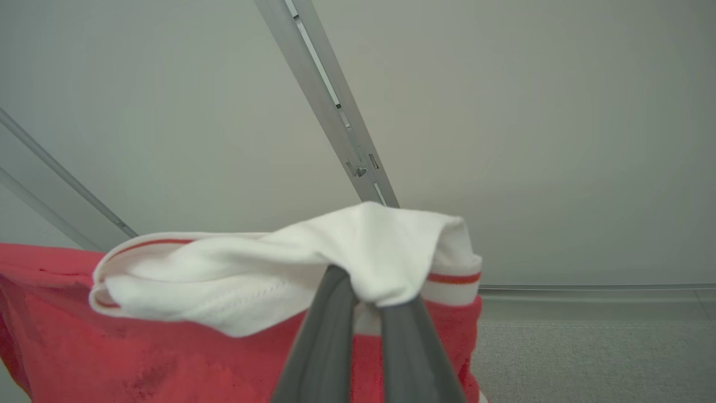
Prompt: Which is nearer to us in this shot, the surface at column 196, row 38 or the surface at column 471, row 75?
Response: Of the surface at column 196, row 38 and the surface at column 471, row 75, the shallower in depth is the surface at column 471, row 75.

Prompt: Need depth of the surface at column 558, row 196 from the camera. A rough figure will do.
Response: As far as I can tell, the surface at column 558, row 196 is 37 cm from the camera.

Prompt: i need the depth for the surface at column 500, row 59
A rough figure will do.
Response: The distance between the lens and the surface at column 500, row 59 is 30 cm.

Prompt: Report the depth value at the surface at column 644, row 101. A rough figure will do.
Response: From the viewpoint of this photo, the surface at column 644, row 101 is 28 cm away.

Prompt: What depth does the camera see the surface at column 612, row 228 at? A rough figure will do.
Response: The distance from the camera to the surface at column 612, row 228 is 38 cm.

Prompt: From this vantage point, how far off is the surface at column 467, row 157? A rough figure will do.
Response: The image puts the surface at column 467, row 157 at a depth of 38 cm.

Prompt: What's the straight distance from the surface at column 612, row 228 over to the surface at column 644, row 101? A rough figure will do.
Response: In the real scene, the surface at column 612, row 228 and the surface at column 644, row 101 are separated by 19 cm, point to point.

